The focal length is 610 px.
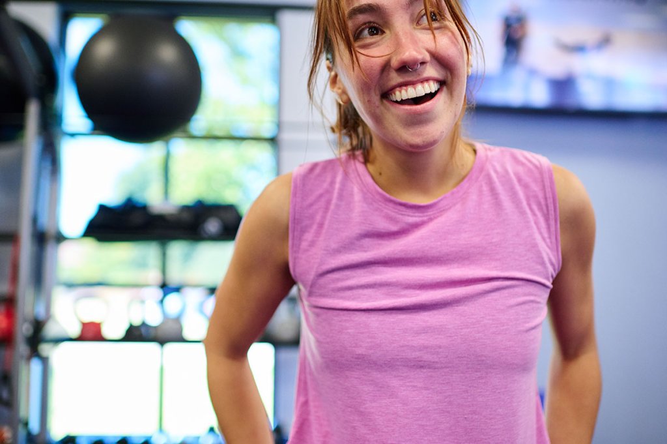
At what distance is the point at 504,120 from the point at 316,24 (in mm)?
2910

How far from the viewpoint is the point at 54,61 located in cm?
290

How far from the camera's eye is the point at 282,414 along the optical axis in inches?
146

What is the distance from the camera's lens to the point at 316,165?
96 centimetres

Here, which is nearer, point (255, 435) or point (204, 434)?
point (255, 435)

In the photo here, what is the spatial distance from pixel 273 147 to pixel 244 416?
3.02 metres

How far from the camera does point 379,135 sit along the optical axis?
0.90 metres

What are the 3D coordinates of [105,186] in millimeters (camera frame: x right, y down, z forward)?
(-1491, -230, 3992)

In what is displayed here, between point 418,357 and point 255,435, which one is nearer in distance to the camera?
point 418,357

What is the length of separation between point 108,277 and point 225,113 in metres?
1.32

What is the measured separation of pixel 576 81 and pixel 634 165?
0.62 m

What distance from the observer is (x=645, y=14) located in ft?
11.8

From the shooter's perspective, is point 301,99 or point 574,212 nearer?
point 574,212

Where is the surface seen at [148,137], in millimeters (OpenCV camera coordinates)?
(-696, -318, 2289)

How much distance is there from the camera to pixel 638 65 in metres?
3.56

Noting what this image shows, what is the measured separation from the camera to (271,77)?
162 inches

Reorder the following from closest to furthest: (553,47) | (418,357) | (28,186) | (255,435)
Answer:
1. (418,357)
2. (255,435)
3. (28,186)
4. (553,47)

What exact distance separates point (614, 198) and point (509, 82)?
3.05 ft

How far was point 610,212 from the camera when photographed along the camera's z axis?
3.58m

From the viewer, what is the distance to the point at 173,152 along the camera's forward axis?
3947 mm

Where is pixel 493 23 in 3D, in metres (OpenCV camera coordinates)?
(0.92, -1.14, 3.50)

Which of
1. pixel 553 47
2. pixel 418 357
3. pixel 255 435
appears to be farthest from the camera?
pixel 553 47

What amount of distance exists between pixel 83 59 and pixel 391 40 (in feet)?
5.30
